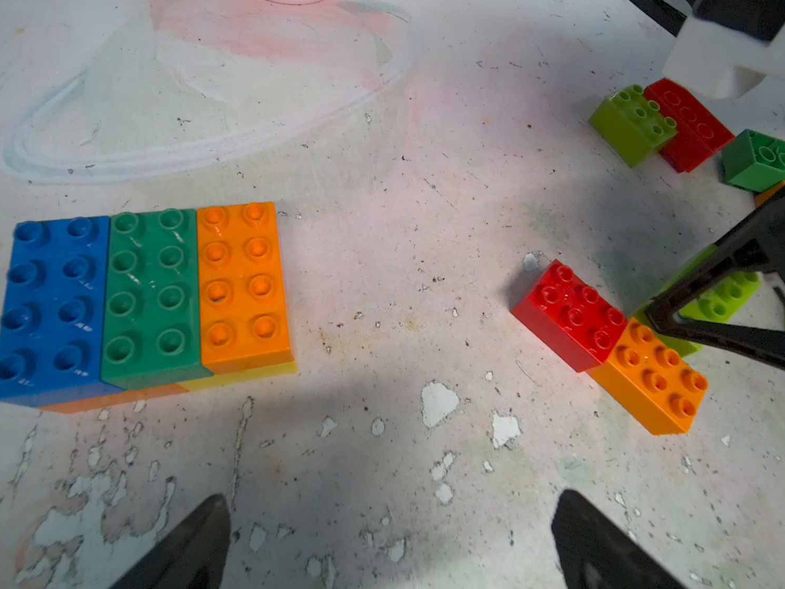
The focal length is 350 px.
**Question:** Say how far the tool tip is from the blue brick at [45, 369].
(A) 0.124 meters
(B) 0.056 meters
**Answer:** A

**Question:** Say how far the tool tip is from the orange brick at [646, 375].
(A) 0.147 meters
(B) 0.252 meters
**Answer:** A

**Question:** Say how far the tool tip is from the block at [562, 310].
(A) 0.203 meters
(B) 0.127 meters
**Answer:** B

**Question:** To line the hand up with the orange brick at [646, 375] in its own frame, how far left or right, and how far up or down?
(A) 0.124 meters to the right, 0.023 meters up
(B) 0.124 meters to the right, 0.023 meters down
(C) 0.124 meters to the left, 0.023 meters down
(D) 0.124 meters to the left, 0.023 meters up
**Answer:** B

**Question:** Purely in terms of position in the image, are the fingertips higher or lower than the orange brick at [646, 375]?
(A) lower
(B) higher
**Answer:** A

